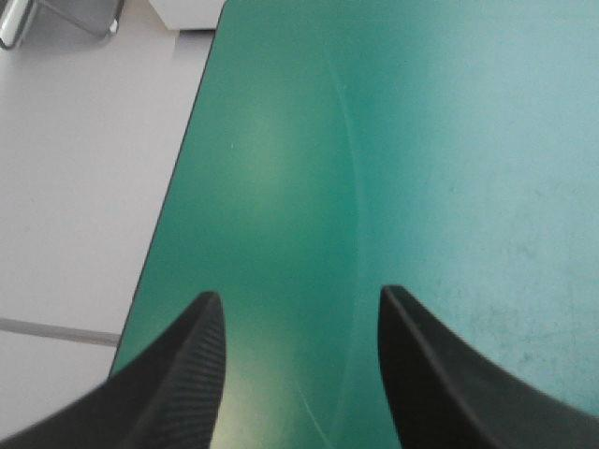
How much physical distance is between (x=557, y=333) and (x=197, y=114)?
38.0 cm

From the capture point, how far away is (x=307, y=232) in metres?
0.412

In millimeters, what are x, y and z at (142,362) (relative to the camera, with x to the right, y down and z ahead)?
(-28, 29, 84)

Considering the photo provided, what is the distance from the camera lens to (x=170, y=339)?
92 mm

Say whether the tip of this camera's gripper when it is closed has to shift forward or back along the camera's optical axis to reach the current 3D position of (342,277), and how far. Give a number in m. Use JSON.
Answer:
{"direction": "forward", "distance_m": 0.270}

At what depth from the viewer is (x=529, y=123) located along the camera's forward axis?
40.6 centimetres

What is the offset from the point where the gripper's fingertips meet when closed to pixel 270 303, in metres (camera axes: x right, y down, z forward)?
(-0.024, 0.056, 0.275)

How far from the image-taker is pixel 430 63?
0.452 meters

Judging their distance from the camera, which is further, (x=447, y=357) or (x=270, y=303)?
(x=270, y=303)

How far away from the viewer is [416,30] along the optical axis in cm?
47.1

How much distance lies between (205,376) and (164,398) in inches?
1.03

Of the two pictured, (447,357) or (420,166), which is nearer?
(447,357)

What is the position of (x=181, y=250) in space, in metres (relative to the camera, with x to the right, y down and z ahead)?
(-0.107, 0.046, 0.433)

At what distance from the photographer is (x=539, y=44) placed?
0.434 metres

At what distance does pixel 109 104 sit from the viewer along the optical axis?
55.4cm

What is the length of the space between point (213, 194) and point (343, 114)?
14.8cm

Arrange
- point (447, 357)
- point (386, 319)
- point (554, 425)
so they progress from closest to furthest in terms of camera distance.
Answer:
point (554, 425) < point (447, 357) < point (386, 319)

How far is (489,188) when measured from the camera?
1.287 feet

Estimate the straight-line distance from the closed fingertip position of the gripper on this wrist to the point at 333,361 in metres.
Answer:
0.265

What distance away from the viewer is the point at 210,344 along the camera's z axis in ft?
0.337

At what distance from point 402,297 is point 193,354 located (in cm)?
4.9

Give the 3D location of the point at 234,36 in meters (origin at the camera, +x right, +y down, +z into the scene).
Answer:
(-0.069, -0.185, 0.521)

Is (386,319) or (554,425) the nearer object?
(554,425)

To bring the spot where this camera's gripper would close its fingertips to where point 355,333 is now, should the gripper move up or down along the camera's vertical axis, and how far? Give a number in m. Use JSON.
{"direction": "down", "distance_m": 0.074}

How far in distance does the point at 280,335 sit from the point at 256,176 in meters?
0.151

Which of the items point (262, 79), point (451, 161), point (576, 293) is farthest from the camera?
point (262, 79)

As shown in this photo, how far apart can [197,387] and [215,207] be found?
0.356 metres
